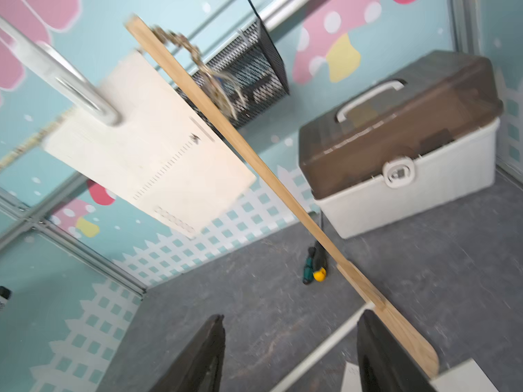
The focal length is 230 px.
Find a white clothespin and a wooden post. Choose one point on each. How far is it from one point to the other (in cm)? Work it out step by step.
White clothespin: at (39, 56), depth ≈ 14.2 cm
Wooden post: at (420, 349), depth ≈ 32.4 cm
Difference in the image plane ≈ 43.9 cm
Depth difference = 32.4 − 14.2 = 18.2 cm
Distance = √(difference in the image plane² + depth difference²) = √(43.9² + 18.2²) = 47.5 cm
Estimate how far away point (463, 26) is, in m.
0.419
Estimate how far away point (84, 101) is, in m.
0.165
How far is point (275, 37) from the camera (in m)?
0.476
